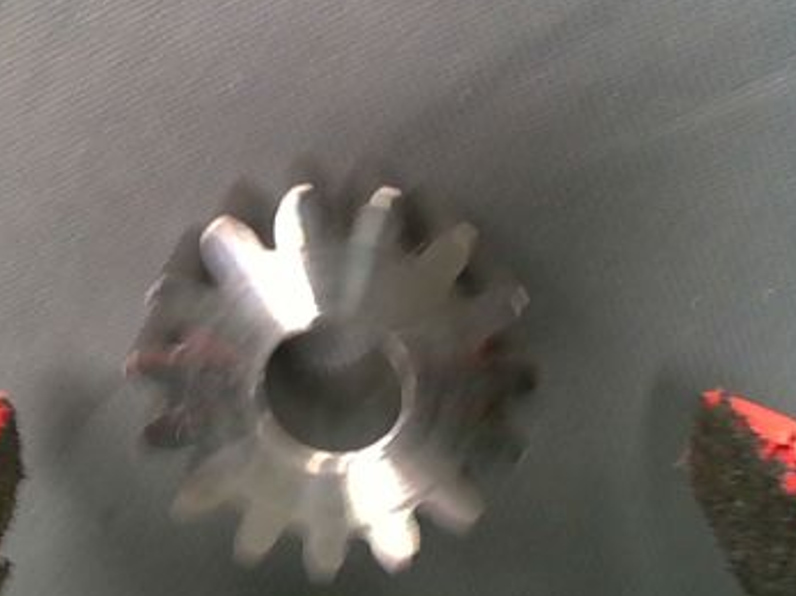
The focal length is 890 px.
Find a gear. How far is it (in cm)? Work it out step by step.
Pixel: (336, 379)
Endpoints: (126, 372), (509, 392)
Apparent span = √((509 − 126)² + (392 − 372)²) = 384 px
Physical span ≈ 4.2 cm
Depth = focal length × physical span ÷ apparent span = 890 × 4.2 ÷ 384 = 9.7 cm
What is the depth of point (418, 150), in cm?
10.9
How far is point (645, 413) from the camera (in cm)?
11.5
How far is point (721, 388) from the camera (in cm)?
11.4
